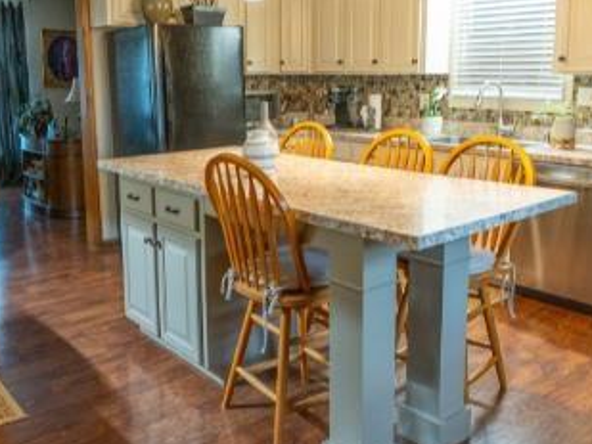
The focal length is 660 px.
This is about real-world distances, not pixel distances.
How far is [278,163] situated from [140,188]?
0.62 m

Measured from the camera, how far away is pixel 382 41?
4.73 m

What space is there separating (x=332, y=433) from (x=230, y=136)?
2.92 m

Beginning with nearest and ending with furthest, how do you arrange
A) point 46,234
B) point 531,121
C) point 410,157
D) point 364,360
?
point 364,360, point 410,157, point 531,121, point 46,234

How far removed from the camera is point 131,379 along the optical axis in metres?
2.85

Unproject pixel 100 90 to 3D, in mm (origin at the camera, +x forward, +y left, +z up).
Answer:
(4855, 1421, 968)

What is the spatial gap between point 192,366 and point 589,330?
6.45 ft

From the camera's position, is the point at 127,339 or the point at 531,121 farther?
the point at 531,121

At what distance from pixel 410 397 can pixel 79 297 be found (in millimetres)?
2286

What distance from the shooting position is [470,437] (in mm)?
2343

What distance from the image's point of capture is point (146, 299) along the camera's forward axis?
3.13m

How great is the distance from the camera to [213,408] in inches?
102

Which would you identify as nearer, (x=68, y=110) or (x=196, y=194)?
(x=196, y=194)

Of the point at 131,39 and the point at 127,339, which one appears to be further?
the point at 131,39

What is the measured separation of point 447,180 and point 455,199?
386 mm

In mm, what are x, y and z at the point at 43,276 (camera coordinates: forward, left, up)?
(4325, 1598, -337)

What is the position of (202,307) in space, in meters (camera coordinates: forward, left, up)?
(2.74, 0.38, -0.34)

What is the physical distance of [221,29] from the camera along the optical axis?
4504mm

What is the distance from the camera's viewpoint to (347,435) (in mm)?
2062

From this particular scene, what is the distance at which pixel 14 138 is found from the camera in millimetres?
7455

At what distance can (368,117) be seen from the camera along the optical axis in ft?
16.5

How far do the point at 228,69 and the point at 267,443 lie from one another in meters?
2.91

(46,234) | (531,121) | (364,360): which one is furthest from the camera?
(46,234)
